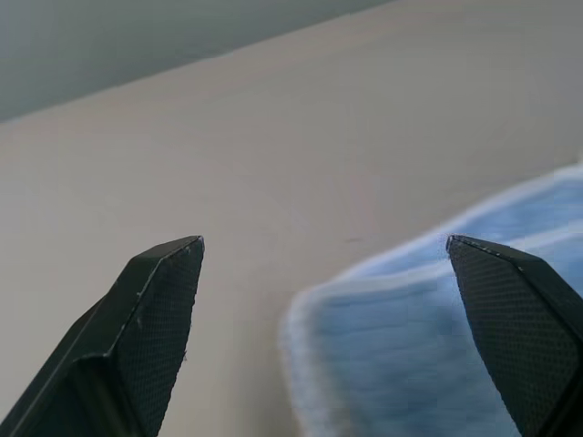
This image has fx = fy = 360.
- How far away from the viewer does the point at (x=511, y=237) sit?
(A) 7cm
(B) 17cm
(C) 11cm
(D) 4cm
- (B) 17cm
- How far is it from the point at (x=475, y=324) over to the point at (x=511, y=237)?
(A) 11cm
(B) 2cm
(C) 5cm
(D) 1cm
- (A) 11cm
- Is the point at (x=549, y=391) farther from the camera than the point at (x=475, y=324), or is it the other way around?
(A) the point at (x=549, y=391)
(B) the point at (x=475, y=324)
- (B) the point at (x=475, y=324)
- how far away is the point at (x=148, y=403) from the camera in this shot
(A) 7cm
(B) 31cm
(C) 14cm
- (A) 7cm
- Report the depth value at the point at (x=147, y=289).
(A) 11cm
(B) 4cm
(C) 7cm
- (C) 7cm
- I want to know how far the point at (x=489, y=346) is from the camera.
(A) 15cm
(B) 5cm
(C) 8cm
- (C) 8cm
- Any idea how far the point at (x=148, y=403) is from the point at (x=489, y=346)?
(A) 13cm
(B) 22cm
(C) 7cm
(D) 38cm
- (C) 7cm
- How far are the point at (x=147, y=289) and the point at (x=549, y=391) from each other?
(A) 11cm
(B) 7cm
- (B) 7cm
